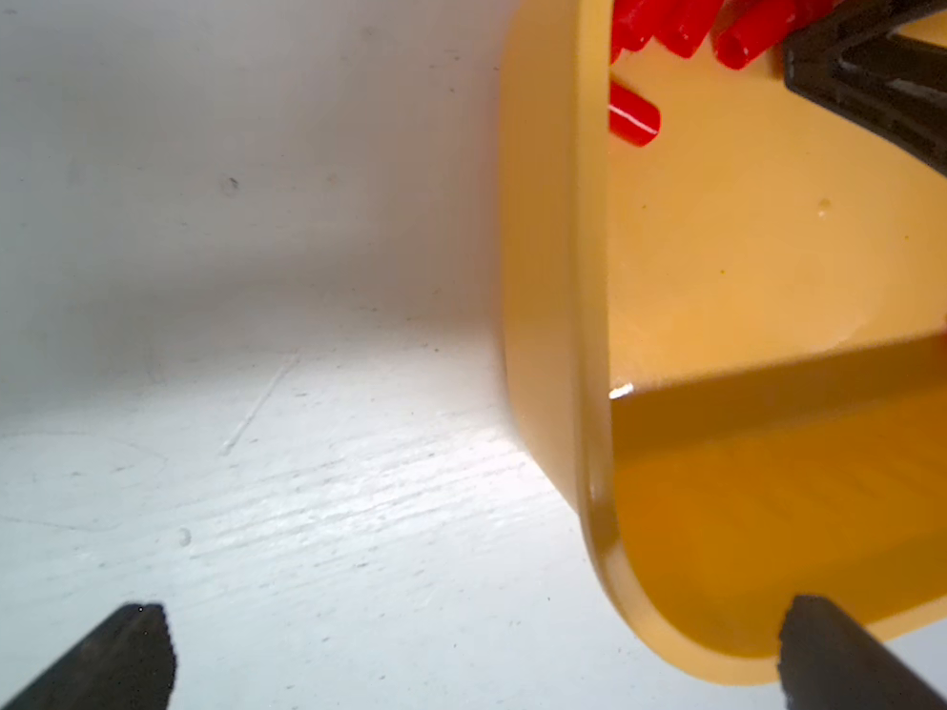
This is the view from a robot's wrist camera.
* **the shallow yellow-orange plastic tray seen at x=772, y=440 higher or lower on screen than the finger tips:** higher
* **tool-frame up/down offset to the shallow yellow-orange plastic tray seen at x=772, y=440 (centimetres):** 5 down
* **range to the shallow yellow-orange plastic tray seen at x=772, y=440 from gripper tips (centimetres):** 14
